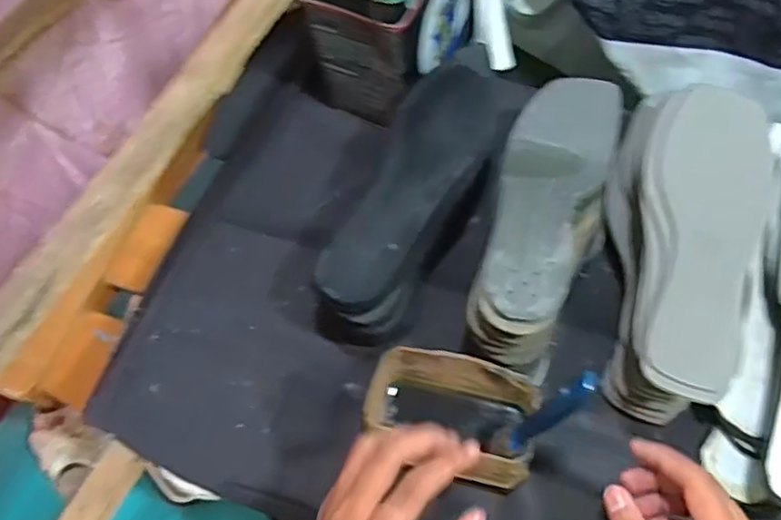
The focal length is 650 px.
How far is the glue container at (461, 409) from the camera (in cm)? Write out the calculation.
Opposite edges: (366, 392), (533, 453)
Real size ~ 14.1 cm
Size in the image = sqrt((533 - 366)**2 + (453 - 392)**2) = 178 px
Distance from the camera = focal length * real size / size in the image = 650 * 14.1 / 178 = 51.5 cm
